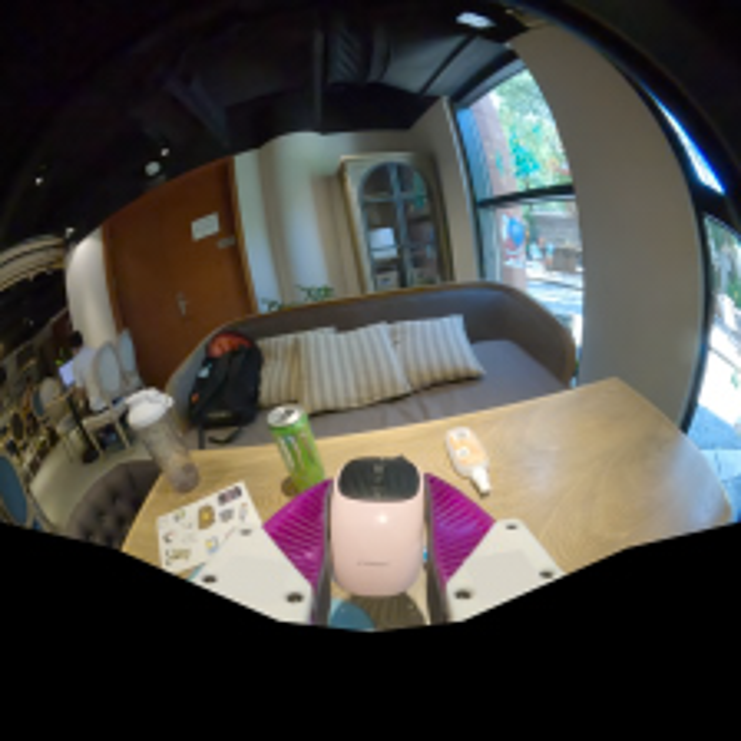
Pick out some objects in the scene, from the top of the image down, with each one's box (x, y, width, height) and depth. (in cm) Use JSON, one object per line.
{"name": "glass door cabinet", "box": [341, 155, 112, 136], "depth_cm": 222.3}
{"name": "brown wooden door", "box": [103, 162, 152, 225], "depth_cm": 254.7}
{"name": "gray sofa", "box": [165, 281, 411, 166], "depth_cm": 120.1}
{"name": "striped pillow", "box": [390, 314, 93, 76], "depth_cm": 119.7}
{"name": "striped pillow", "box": [298, 324, 112, 90], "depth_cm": 119.6}
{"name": "striped pillow", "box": [258, 327, 76, 80], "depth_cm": 129.0}
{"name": "black backpack", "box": [189, 331, 72, 116], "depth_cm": 126.4}
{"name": "white chair", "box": [116, 331, 26, 63], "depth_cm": 231.8}
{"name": "clear plastic cup", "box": [126, 387, 72, 106], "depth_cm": 39.4}
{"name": "green beverage can", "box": [268, 404, 56, 89], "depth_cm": 38.6}
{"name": "white plastic bottle", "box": [447, 427, 43, 69], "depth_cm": 45.0}
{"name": "sticker sheet", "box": [155, 483, 106, 89], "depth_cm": 36.2}

